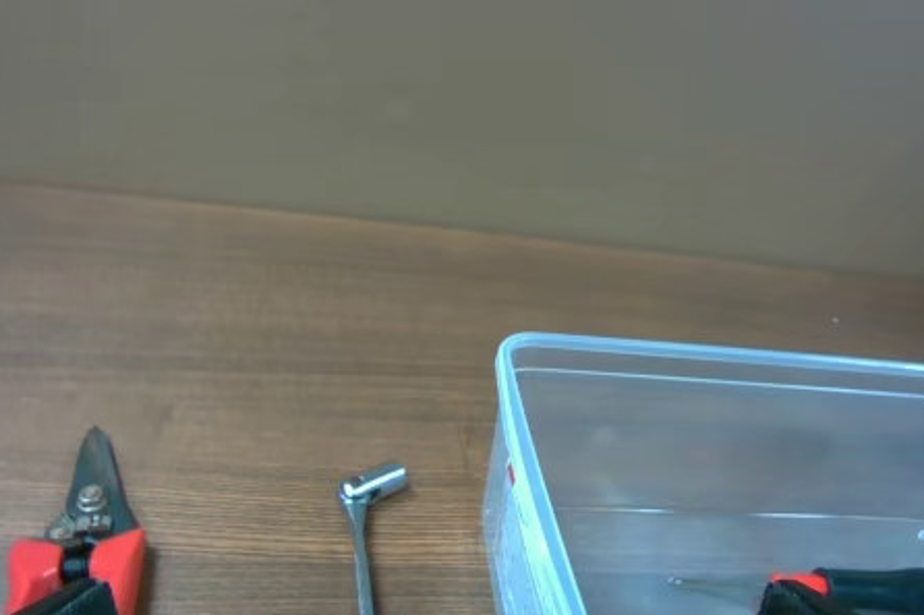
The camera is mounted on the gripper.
If this photo were turned upside down, which would then appear higher in it: the wrench at pixel (x=384, y=479) or the screwdriver at pixel (x=922, y=591)? The screwdriver.
A point further along the ray from the wrench at pixel (x=384, y=479) past the screwdriver at pixel (x=922, y=591) lies on which side of the screwdriver at pixel (x=922, y=591), left or right? Right.
If I want a cropped picture showing the screwdriver at pixel (x=922, y=591) without the wrench at pixel (x=384, y=479), should I cut from the right or left side? Left.
Would the screwdriver at pixel (x=922, y=591) have a bigger row number than the wrench at pixel (x=384, y=479) in an image array where row 0 is the top? Yes.
